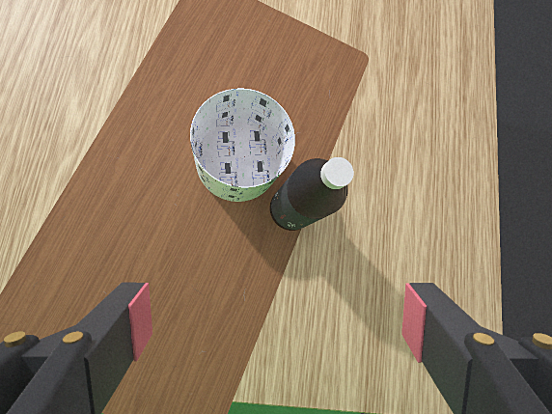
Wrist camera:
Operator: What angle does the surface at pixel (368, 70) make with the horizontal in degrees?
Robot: 1
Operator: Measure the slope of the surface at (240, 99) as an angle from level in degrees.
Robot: 88
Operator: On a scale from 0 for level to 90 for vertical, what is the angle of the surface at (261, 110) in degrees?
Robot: 88
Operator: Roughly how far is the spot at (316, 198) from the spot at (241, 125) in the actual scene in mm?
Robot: 235
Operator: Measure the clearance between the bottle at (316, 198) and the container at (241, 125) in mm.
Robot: 11
